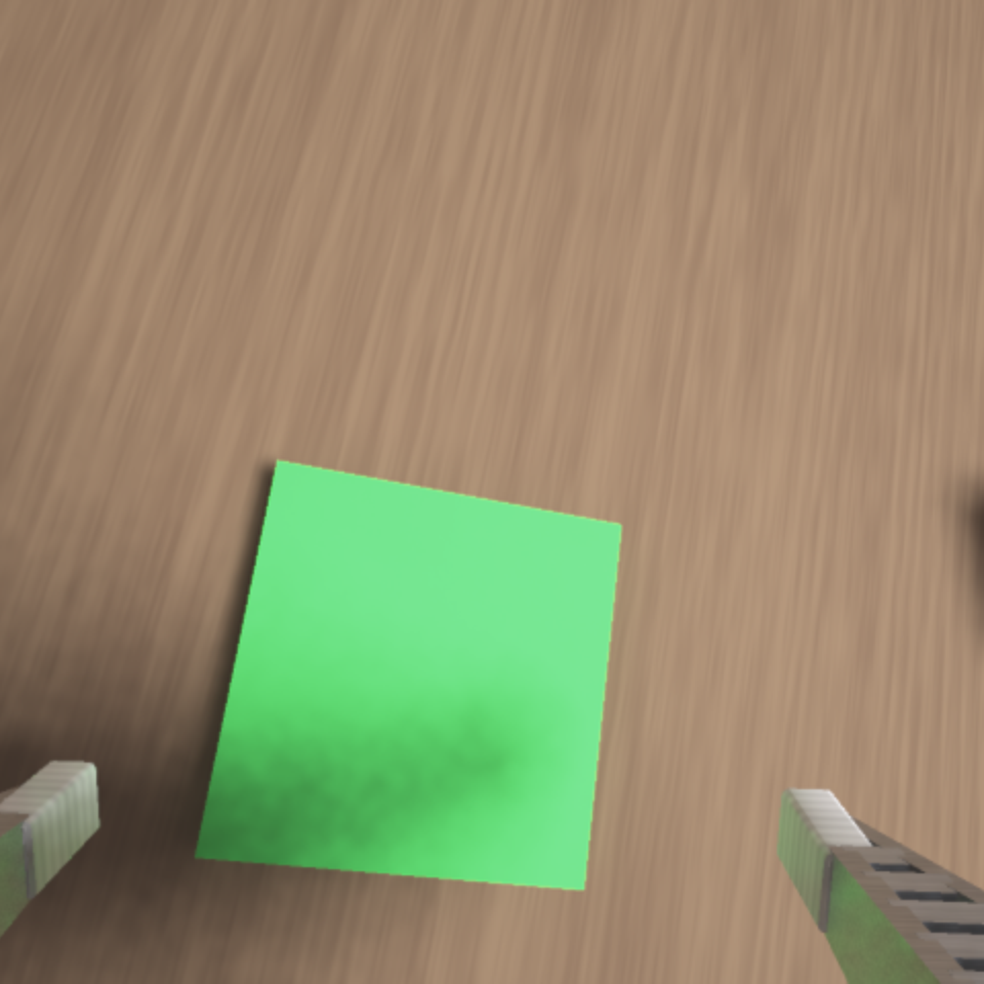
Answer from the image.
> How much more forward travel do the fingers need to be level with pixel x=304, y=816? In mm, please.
30 mm.
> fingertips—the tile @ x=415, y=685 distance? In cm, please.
4.4 cm.
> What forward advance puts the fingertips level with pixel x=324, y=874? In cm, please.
3.4 cm.
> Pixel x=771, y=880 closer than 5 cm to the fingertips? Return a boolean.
False
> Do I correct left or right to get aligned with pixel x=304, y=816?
Left.
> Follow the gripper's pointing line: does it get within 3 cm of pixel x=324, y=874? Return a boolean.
False
